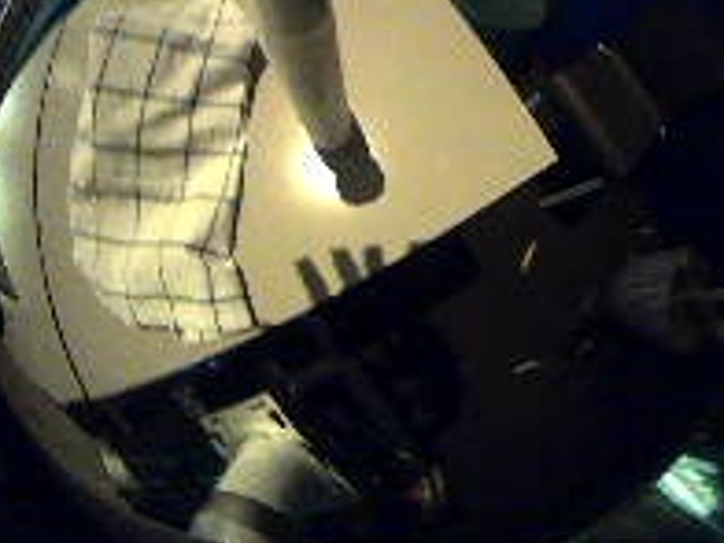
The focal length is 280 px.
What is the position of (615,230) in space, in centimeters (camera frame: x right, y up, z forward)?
(136.2, 11.3, 111.8)

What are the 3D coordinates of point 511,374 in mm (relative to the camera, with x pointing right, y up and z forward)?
(652, -537, 1219)

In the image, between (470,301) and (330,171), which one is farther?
(470,301)

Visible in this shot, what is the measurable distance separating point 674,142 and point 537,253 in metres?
0.914

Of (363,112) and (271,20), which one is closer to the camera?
(271,20)

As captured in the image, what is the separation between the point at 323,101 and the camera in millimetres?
206

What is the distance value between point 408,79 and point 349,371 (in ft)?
2.633

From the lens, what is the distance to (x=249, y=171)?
0.307m

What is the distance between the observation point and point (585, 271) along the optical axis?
1.148 meters

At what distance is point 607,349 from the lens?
1.172 meters

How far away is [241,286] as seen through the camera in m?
0.305

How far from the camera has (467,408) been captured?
1.229 metres

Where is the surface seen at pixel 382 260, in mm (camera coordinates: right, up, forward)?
(21, 11, 304)

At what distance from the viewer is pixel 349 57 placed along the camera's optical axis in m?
0.292

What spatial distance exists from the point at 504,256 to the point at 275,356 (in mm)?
989

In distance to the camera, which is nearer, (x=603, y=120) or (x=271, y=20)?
(x=271, y=20)

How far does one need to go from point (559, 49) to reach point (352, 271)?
1547 millimetres

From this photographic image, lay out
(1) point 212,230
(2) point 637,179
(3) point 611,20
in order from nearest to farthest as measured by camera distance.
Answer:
(1) point 212,230 → (3) point 611,20 → (2) point 637,179

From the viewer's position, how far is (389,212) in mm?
300

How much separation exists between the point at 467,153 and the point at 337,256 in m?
0.191

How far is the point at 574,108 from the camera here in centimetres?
58.8

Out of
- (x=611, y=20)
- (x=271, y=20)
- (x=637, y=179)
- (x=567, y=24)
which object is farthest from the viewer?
(x=637, y=179)

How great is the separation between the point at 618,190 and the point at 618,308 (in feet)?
2.420
